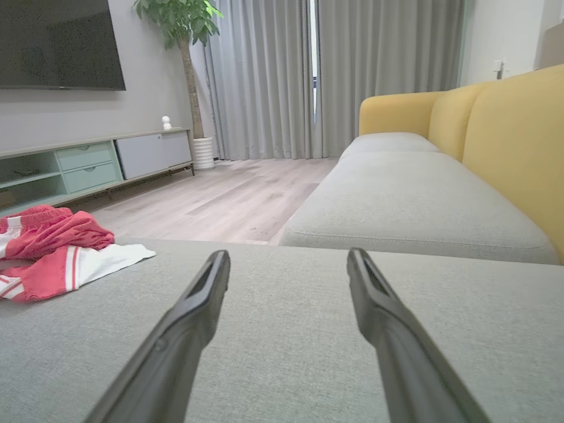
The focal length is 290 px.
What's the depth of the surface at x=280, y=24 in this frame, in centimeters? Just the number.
351.6
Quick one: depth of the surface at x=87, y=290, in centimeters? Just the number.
38.2
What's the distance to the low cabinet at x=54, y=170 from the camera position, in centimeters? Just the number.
189.9
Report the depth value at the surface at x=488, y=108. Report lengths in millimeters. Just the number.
1119
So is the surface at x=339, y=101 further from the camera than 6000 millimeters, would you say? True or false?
false
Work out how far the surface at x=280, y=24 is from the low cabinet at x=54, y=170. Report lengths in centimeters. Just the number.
290.1
